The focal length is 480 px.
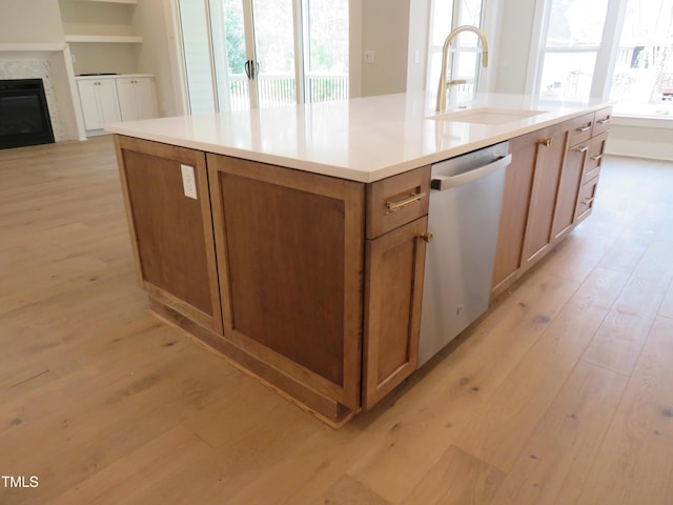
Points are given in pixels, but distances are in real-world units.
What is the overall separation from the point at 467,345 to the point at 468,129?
889mm

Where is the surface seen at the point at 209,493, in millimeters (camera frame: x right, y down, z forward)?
(-350, 666, 1315)

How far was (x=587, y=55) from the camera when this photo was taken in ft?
18.5

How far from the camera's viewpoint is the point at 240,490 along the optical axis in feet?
4.35

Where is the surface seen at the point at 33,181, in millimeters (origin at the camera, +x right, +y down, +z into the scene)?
(-2921, -683, 4590)

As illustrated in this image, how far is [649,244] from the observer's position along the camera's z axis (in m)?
3.05

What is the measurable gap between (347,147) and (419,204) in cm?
28

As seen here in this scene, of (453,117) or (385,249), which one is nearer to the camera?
(385,249)

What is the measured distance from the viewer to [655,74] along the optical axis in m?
5.44

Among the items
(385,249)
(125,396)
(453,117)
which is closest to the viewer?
(385,249)

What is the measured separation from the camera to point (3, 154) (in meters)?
5.77

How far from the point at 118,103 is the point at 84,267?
5.09m

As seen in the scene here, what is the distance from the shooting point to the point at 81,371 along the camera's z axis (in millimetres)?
1845

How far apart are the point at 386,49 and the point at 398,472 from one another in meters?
4.11

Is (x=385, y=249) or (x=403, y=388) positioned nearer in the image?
(x=385, y=249)

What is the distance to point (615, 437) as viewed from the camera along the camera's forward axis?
4.98 ft

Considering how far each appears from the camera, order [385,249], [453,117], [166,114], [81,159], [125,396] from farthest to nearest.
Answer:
[166,114]
[81,159]
[453,117]
[125,396]
[385,249]

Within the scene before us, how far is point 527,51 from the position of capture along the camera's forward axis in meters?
5.97

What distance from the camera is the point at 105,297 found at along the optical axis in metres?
2.43

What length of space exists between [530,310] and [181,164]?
171 centimetres

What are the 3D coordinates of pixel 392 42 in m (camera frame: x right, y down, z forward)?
(0.53, -1.99, 4.52)

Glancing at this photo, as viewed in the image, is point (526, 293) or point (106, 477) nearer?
point (106, 477)

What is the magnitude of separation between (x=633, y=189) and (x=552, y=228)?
218cm
